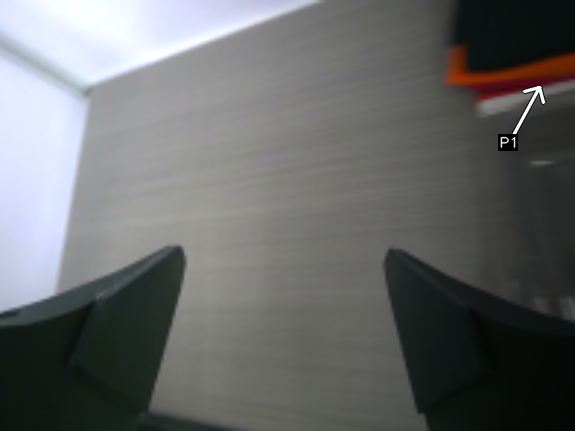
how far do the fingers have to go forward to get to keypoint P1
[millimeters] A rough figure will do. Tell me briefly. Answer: Approx. 304 mm.
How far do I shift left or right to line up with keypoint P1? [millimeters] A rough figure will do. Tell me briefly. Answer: About 301 mm right, I think.
